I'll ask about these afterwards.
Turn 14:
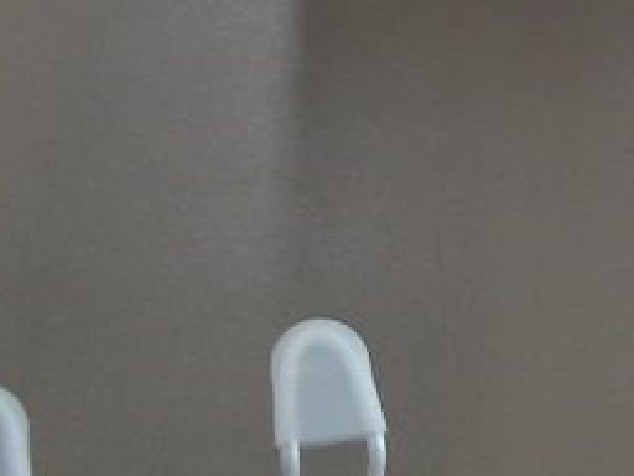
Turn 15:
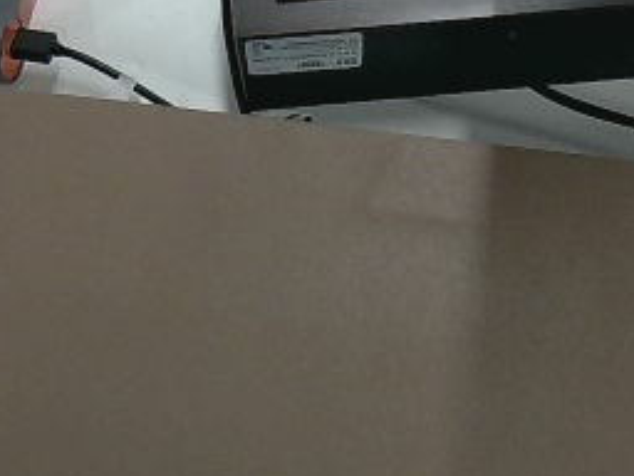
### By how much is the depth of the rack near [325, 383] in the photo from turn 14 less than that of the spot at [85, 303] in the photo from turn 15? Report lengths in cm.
18.5 centimeters.

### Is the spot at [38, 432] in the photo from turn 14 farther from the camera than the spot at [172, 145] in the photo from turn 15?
No.

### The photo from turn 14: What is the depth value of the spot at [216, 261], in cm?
39.5 centimeters.

